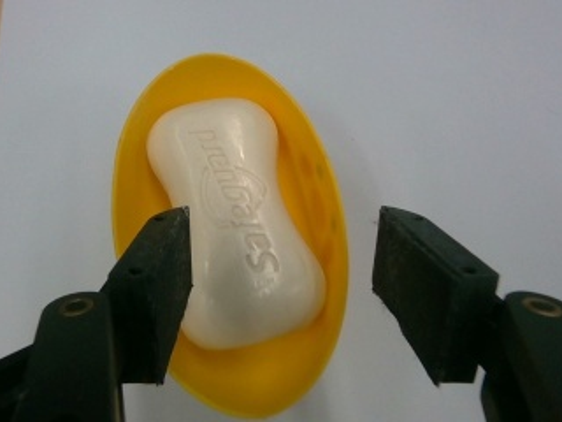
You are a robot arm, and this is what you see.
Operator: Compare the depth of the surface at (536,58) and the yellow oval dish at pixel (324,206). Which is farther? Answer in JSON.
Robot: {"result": "surface at (536,58)"}
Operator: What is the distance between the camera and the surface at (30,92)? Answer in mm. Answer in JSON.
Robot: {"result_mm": 199}
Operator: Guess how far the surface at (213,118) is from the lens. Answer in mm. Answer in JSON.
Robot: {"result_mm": 136}
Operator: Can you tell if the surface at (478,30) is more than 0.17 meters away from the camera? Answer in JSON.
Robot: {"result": true}
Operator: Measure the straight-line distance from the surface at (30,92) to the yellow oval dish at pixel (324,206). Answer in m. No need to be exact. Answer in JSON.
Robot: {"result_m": 0.17}
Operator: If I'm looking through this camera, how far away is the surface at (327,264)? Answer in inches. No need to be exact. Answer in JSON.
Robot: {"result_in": 5}
